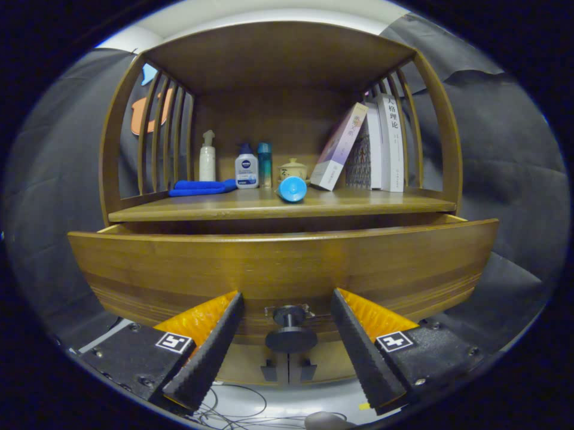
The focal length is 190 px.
Operator: How far is the folded blue cloth located at [201, 187] away from the pale book located at [339, 147] in centimetres?
Robot: About 30.9 centimetres, straight-line.
Operator: The folded blue cloth located at [201, 187] and the white pump bottle located at [206, 157]: which is further from the camera?
Robot: The white pump bottle, by depth.
Operator: Camera-to-pale book located at [339, 147] range in centimetres?
Robot: The depth is 35.8 centimetres.
Operator: What's the distance from my viewpoint to the spot at pixel [313, 82] in centimetres?
Robot: Roughly 43.2 centimetres.
Operator: By how much does the camera's distance to the blue round-ended cylinder located at [293, 189] exceed its distance to the drawer knob located at [291, 338] in centimetres?
Robot: Around 11.9 centimetres, I think.
